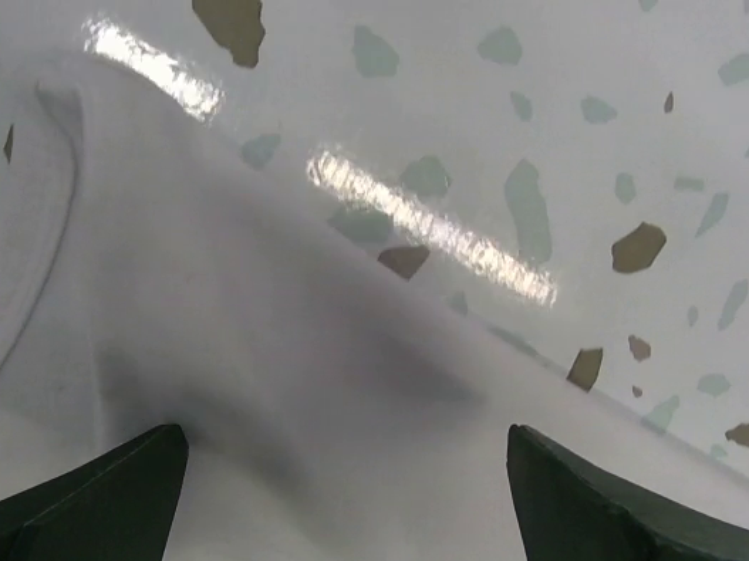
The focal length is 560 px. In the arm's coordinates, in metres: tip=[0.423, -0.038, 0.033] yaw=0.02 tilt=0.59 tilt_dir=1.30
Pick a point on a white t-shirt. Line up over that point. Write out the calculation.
White t-shirt: at (155, 287)
Going straight down, the gripper lands at: (334, 410)
Offset right in the image ≈ -0.047 m
Offset up in the image ≈ 0.038 m
Image right, in the arm's axes = (cos(yaw), sin(yaw)) = (cos(0.02), sin(0.02)) = (1.000, 0.020)
Image up, in the arm's axes = (-sin(yaw), cos(yaw)) = (-0.020, 1.000)
Move = offset right · image right + offset up · image up = -0.047 · (1.000, 0.020) + 0.038 · (-0.020, 1.000) = (-0.048, 0.037) m
New position = tip + move = (0.423, -0.038) + (-0.048, 0.037) = (0.375, -0.001) m
Length of the move = √((-0.048)² + 0.037²) = 0.061 m
Lined up before moving (within 0.02 m)? 0.061 ≥ 0.02, so no
